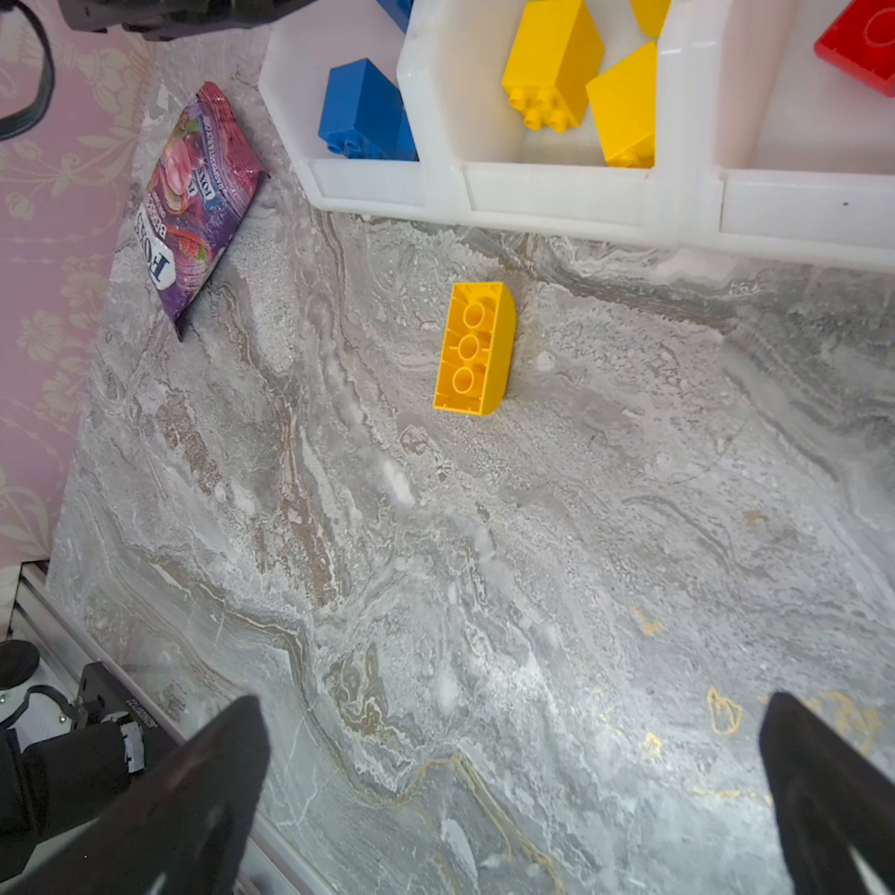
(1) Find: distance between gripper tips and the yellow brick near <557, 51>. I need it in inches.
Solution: approximately 10.3 inches
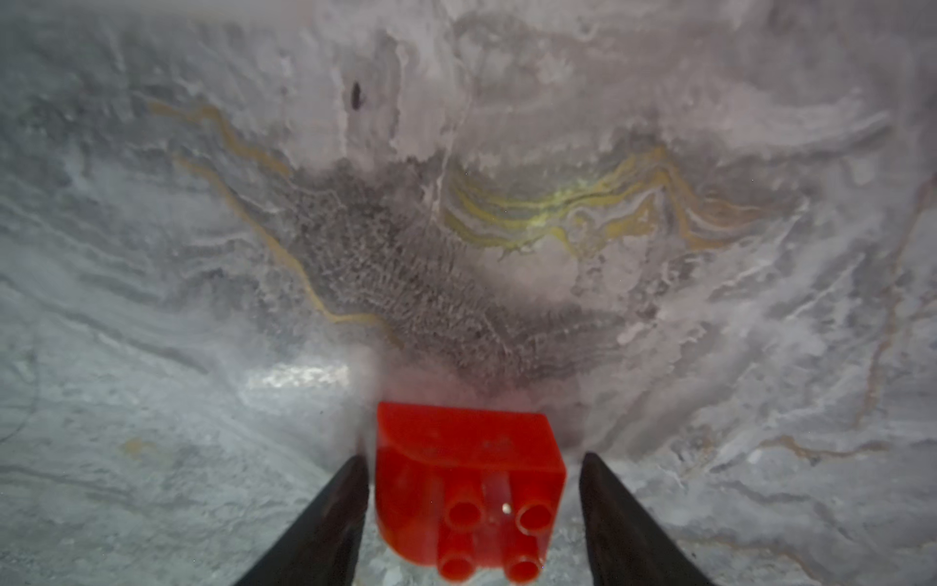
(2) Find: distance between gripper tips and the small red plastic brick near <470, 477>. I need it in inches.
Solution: approximately 0.9 inches
